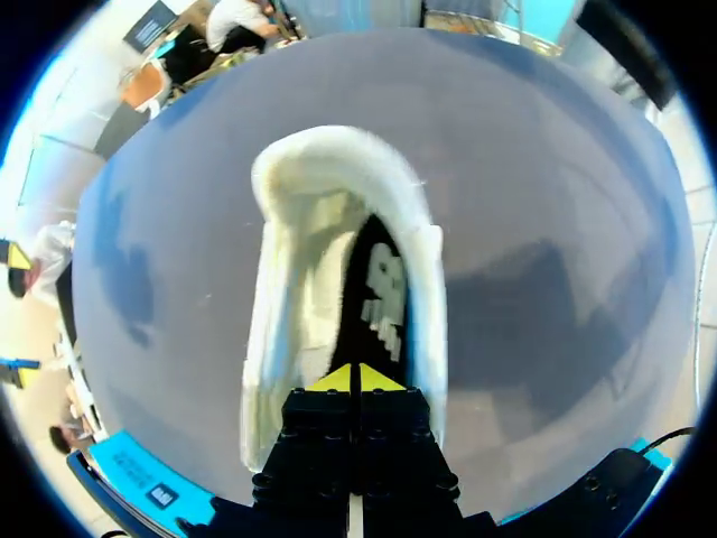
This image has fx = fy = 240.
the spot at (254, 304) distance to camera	7.2 in
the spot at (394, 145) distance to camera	6.6 in
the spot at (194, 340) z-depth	7.7 in
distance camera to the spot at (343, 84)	6.9 in
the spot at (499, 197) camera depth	6.0 in
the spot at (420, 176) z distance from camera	6.4 in
